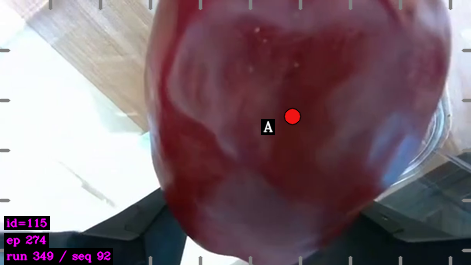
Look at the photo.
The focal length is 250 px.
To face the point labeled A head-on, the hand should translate 0.6 cm right and 4.0 cm up.
